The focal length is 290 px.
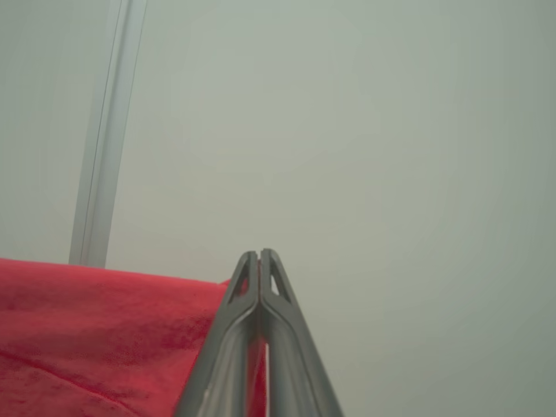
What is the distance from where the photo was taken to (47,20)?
1.417ft

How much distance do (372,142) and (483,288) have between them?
0.264 metres

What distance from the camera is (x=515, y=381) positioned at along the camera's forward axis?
0.407 meters

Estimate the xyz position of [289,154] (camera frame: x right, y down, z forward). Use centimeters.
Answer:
(1.5, -7.4, 40.3)

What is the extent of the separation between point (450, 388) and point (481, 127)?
1.162 ft

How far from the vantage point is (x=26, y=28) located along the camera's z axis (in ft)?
1.418

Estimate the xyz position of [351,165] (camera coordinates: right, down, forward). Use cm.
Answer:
(9.7, -5.6, 39.6)

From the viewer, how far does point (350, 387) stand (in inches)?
15.37

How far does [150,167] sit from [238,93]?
164 millimetres

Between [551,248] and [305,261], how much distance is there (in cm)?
34.3

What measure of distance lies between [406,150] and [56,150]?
0.510 m

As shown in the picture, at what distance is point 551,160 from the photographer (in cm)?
40.9

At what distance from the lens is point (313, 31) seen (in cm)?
39.5

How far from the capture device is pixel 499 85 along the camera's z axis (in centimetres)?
37.5

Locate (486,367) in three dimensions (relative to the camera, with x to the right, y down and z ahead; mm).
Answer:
(296, 226, 407)

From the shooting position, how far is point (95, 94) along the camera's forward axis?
1.377 feet

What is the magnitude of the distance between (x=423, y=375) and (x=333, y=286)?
0.177 meters

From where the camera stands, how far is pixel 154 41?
41.5 centimetres
